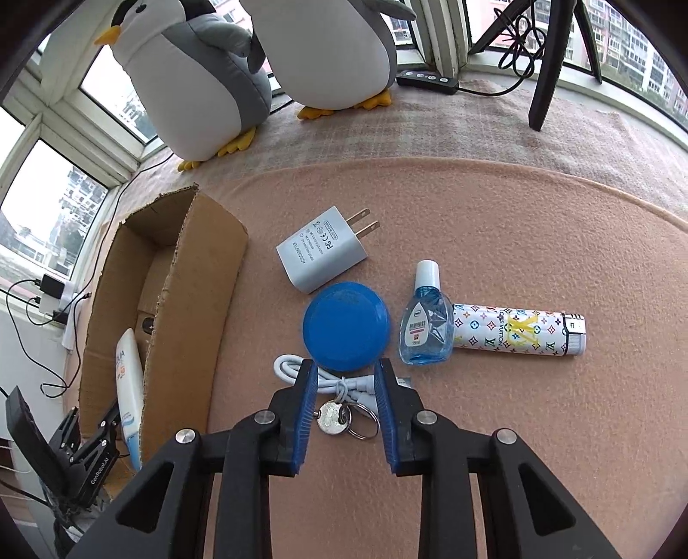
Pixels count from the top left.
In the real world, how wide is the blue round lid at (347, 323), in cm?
4.9 cm
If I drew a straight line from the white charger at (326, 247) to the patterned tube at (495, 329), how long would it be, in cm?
10.2 cm
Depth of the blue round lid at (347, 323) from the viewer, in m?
0.141 m
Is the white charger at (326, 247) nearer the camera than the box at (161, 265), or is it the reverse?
the white charger
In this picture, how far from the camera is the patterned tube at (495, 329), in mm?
117 mm
